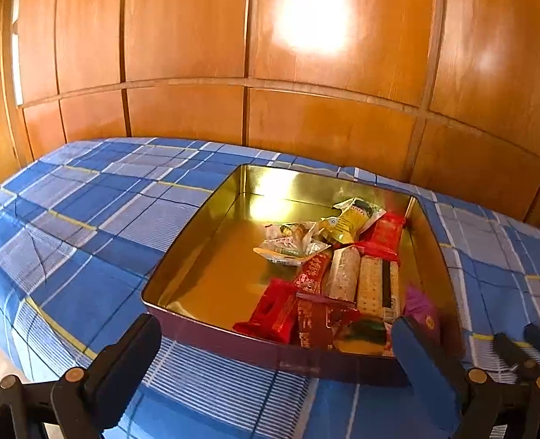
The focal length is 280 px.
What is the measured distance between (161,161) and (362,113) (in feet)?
1.444

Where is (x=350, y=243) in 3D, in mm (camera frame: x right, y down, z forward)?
(96, 28, 320)

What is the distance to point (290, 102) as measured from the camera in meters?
0.563

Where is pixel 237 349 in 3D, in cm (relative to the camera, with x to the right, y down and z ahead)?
(-2.6, 10.0, 19.7)

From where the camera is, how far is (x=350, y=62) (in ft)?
1.568

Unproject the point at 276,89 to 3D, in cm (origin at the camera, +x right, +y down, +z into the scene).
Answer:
(1.3, -28.4, 55.6)

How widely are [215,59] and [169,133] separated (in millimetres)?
242

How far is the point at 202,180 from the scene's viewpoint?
0.484 metres

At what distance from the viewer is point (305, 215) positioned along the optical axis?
40.3 centimetres

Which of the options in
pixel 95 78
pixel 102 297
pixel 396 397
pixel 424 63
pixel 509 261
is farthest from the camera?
pixel 95 78

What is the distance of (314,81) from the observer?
522 millimetres

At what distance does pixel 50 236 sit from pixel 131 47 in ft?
1.796

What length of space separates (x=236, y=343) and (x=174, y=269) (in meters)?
0.117

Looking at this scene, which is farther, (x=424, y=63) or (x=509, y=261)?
(x=424, y=63)

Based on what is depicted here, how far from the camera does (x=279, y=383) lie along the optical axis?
0.651ft

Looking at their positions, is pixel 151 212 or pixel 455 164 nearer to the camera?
pixel 151 212

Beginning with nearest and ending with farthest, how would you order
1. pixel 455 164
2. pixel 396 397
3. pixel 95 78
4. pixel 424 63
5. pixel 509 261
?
1. pixel 396 397
2. pixel 509 261
3. pixel 424 63
4. pixel 455 164
5. pixel 95 78

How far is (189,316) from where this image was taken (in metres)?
0.248

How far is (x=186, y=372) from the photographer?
20.0cm

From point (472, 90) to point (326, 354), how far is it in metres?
0.582

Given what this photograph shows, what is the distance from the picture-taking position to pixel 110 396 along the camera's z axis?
0.193 ft

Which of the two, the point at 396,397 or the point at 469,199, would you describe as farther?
the point at 469,199

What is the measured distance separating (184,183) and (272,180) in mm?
165
